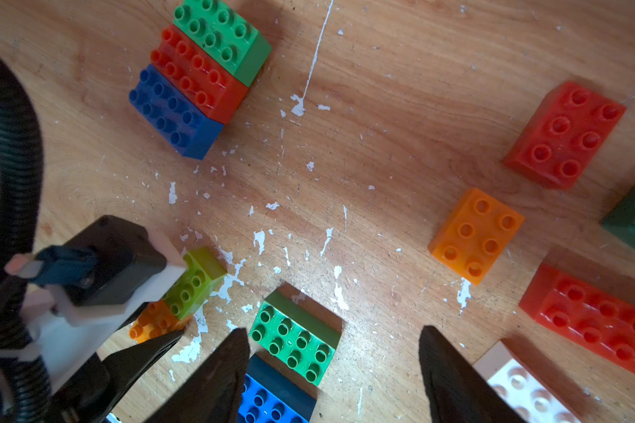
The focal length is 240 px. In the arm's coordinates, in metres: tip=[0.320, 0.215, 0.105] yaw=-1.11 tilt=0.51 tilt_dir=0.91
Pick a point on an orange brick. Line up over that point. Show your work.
Orange brick: at (476, 233)
Where the gripper would land: (364, 275)
Offset right in the image ≈ 0.071 m
Offset up in the image ≈ 0.035 m
Image right, in the arm's axes = (cos(yaw), sin(yaw)) = (cos(-1.11), sin(-1.11)) = (0.445, -0.896)
Image up, in the arm's axes = (-sin(yaw), cos(yaw)) = (0.896, 0.445)
Move = offset right · image right + offset up · image up = 0.071 · (0.445, -0.896) + 0.035 · (0.896, 0.445) = (0.063, -0.048) m
Goal = tip + move = (0.320, 0.215) + (0.063, -0.048) = (0.383, 0.167) m
Length of the move = √(0.063² + (-0.048)²) = 0.079 m
Lined up already (within 0.02 m)? 0.079 ≥ 0.02, so no
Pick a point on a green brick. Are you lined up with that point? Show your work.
Green brick: at (226, 36)
Where the gripper would land: (364, 275)
Offset right in the image ≈ -0.090 m
Offset up in the image ≈ 0.156 m
Image right, in the arm's axes = (cos(yaw), sin(yaw)) = (cos(-1.11), sin(-1.11)) = (0.445, -0.896)
Image up, in the arm's axes = (-sin(yaw), cos(yaw)) = (0.896, 0.445)
Move = offset right · image right + offset up · image up = -0.090 · (0.445, -0.896) + 0.156 · (0.896, 0.445) = (0.100, 0.150) m
Goal = tip + move = (0.320, 0.215) + (0.100, 0.150) = (0.420, 0.365) m
Length of the move = √(0.100² + 0.150²) = 0.180 m
Lined up (within 0.02 m)? 0.180 ≥ 0.02, so no
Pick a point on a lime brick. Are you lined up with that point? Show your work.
Lime brick: at (193, 287)
Where the gripper would land: (364, 275)
Offset right in the image ≈ -0.136 m
Offset up in the image ≈ -0.013 m
Image right, in the arm's axes = (cos(yaw), sin(yaw)) = (cos(-1.11), sin(-1.11)) = (0.445, -0.896)
Image up, in the arm's axes = (-sin(yaw), cos(yaw)) = (0.896, 0.445)
Move = offset right · image right + offset up · image up = -0.136 · (0.445, -0.896) + (-0.013) · (0.896, 0.445) = (-0.072, 0.116) m
Goal = tip + move = (0.320, 0.215) + (-0.072, 0.116) = (0.248, 0.331) m
Length of the move = √((-0.072)² + 0.116²) = 0.137 m
Lined up (within 0.02 m)? 0.137 ≥ 0.02, so no
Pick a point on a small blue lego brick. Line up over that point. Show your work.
Small blue lego brick: at (189, 130)
Where the gripper would land: (364, 275)
Offset right in the image ≈ -0.120 m
Offset up in the image ≈ 0.098 m
Image right, in the arm's axes = (cos(yaw), sin(yaw)) = (cos(-1.11), sin(-1.11)) = (0.445, -0.896)
Image up, in the arm's axes = (-sin(yaw), cos(yaw)) = (0.896, 0.445)
Move = offset right · image right + offset up · image up = -0.120 · (0.445, -0.896) + 0.098 · (0.896, 0.445) = (0.034, 0.151) m
Goal = tip + move = (0.320, 0.215) + (0.034, 0.151) = (0.354, 0.366) m
Length of the move = √(0.034² + 0.151²) = 0.155 m
Lined up already (within 0.02 m)? 0.155 ≥ 0.02, so no
